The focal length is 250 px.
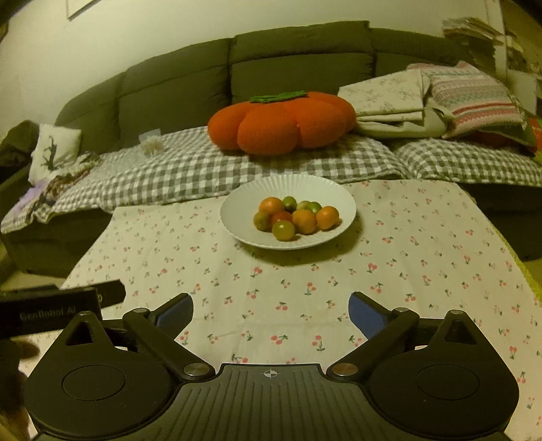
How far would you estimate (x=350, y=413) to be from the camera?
4.2 centimetres

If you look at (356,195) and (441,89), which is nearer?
(356,195)

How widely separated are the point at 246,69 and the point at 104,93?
0.755 meters

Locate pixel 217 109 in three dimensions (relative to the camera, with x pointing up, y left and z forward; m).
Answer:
(0.501, 0.218, 0.906)

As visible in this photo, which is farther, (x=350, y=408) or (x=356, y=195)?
(x=356, y=195)

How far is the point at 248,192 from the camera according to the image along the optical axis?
0.437 metres

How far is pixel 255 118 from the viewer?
1.543 feet

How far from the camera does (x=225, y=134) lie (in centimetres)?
49.8

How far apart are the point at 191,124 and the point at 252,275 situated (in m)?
0.834

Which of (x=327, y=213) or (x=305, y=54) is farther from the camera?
(x=305, y=54)

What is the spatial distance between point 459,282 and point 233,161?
473mm

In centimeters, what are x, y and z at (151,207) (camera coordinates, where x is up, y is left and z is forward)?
(6.2, 27.1, 52.2)

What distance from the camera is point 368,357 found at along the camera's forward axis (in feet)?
0.202

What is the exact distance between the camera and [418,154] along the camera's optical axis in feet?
1.630

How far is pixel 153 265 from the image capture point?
371 millimetres

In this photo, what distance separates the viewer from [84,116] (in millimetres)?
934

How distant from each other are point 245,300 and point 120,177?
50.3cm

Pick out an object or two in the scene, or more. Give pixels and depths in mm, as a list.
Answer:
- white ribbed plate (325,190): 420 mm
- cherry-print tablecloth (407,244): 325 mm
- orange pumpkin cushion (281,122): 457 mm
- dark green sofa (298,51): 783 mm
